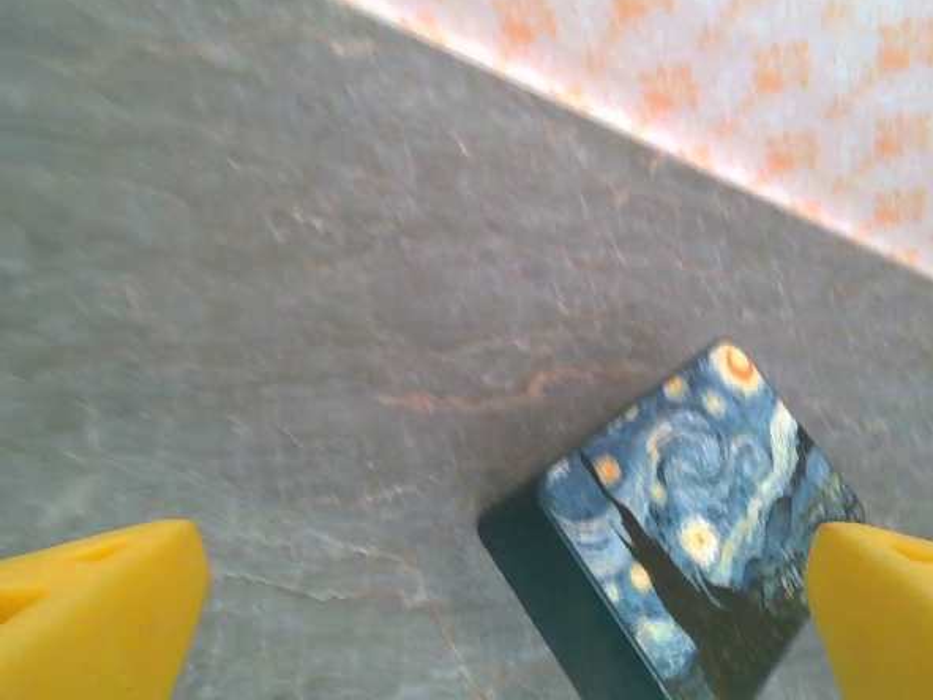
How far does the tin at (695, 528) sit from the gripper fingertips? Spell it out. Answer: two hundred twenty-four millimetres
